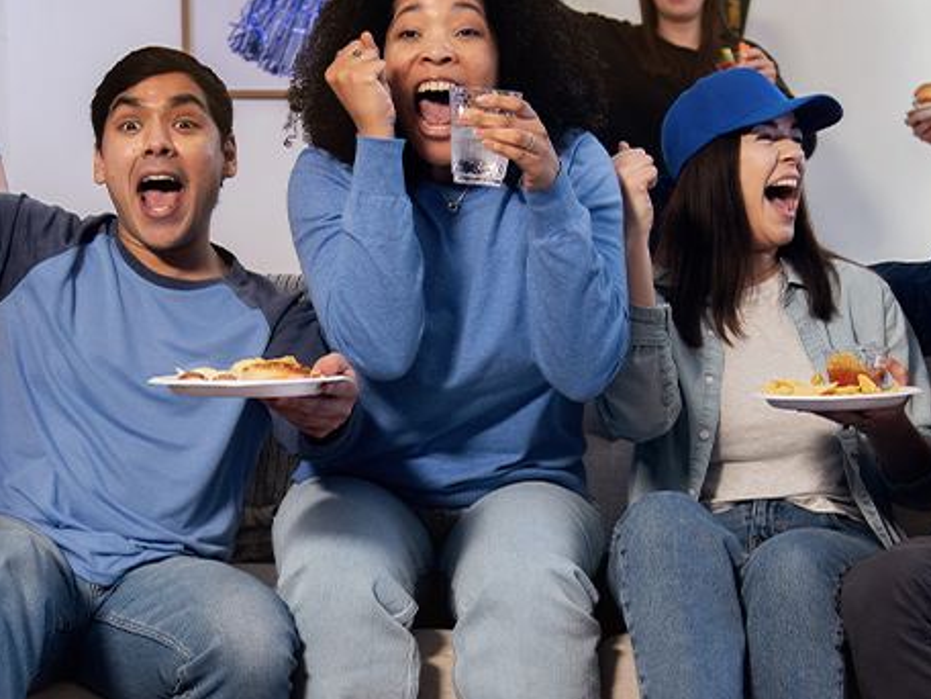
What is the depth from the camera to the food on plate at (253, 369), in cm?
235.0
